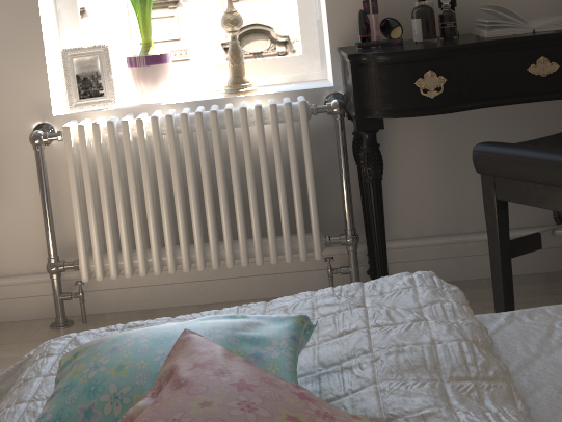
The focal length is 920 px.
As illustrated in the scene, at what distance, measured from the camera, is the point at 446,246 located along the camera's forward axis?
3.17 meters

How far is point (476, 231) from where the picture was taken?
3.17m

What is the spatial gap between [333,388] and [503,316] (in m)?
0.41

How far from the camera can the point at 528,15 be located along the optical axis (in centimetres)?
300

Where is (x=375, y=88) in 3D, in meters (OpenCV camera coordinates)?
(0.27, -0.35, 2.67)

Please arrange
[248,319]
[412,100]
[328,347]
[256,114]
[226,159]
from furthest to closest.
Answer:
[226,159], [256,114], [412,100], [328,347], [248,319]

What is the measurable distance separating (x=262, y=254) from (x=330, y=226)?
286 mm

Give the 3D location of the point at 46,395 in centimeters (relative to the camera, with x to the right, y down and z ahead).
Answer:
(-33, 26, 132)

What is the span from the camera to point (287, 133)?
291 centimetres

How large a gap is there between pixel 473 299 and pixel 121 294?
1.16 m

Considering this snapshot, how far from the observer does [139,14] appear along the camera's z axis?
3.04 m

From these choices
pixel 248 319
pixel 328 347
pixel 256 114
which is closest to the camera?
pixel 248 319

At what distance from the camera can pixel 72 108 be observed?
3051 mm

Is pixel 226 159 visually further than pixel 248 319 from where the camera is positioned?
Yes

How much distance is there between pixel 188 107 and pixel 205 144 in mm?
199

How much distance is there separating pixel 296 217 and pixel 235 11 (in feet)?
2.36

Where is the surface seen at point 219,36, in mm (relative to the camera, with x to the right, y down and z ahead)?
(-218, -622, 3241)

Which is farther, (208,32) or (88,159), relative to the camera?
(208,32)

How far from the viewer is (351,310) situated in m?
1.42

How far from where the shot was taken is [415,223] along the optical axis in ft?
10.4

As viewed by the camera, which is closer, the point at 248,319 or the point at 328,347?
the point at 248,319

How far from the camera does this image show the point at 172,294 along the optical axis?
318cm

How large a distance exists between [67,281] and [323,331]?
6.40 ft
